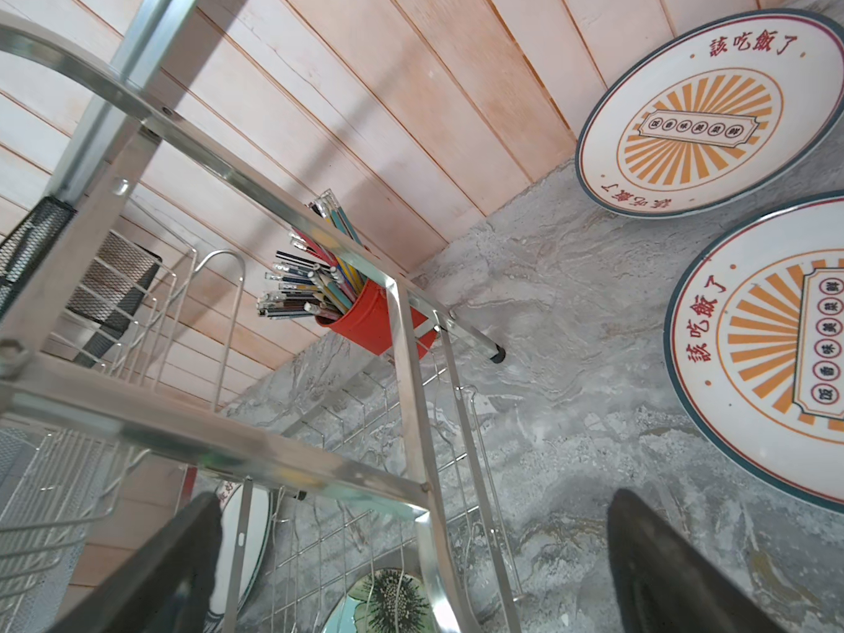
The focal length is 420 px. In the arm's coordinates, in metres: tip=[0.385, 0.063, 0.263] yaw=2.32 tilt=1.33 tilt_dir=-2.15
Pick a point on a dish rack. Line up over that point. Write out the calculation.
Dish rack: pixel (364, 483)
Spot straight below the gripper: (720, 617)
Error right in the image ≈ -0.075 m
Error up in the image ≈ 0.035 m
Image right, in the arm's axes = (cos(yaw), sin(yaw)) = (cos(2.32), sin(2.32)) = (-0.681, 0.732)
Image up, in the arm's axes = (-sin(yaw), cos(yaw)) = (-0.732, -0.681)
Move = error right × image right + error up × image up = -0.075 × (-0.681, 0.732) + 0.035 × (-0.732, -0.681) = (0.025, -0.079) m
New position = tip + move = (0.385, 0.063) + (0.025, -0.079) = (0.410, -0.016) m
Length of the move = √(0.025² + (-0.079)²) = 0.083 m
Lined up before the move (within 0.02 m)? 0.083 ≥ 0.02, so no
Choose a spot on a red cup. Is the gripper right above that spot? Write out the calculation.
Red cup: pixel (364, 326)
Spot straight below the gripper: (720, 617)
Error right in the image ≈ -0.204 m
Error up in the image ≈ 0.237 m
Image right, in the arm's axes = (cos(yaw), sin(yaw)) = (cos(2.32), sin(2.32)) = (-0.681, 0.732)
Image up, in the arm's axes = (-sin(yaw), cos(yaw)) = (-0.732, -0.681)
Move = error right × image right + error up × image up = -0.204 × (-0.681, 0.732) + 0.237 × (-0.732, -0.681) = (-0.035, -0.311) m
New position = tip + move = (0.385, 0.063) + (-0.035, -0.311) = (0.350, -0.248) m
Length of the move = √((-0.035)² + (-0.311)²) = 0.313 m
Lined up (within 0.02 m)? 0.313 ≥ 0.02, so no
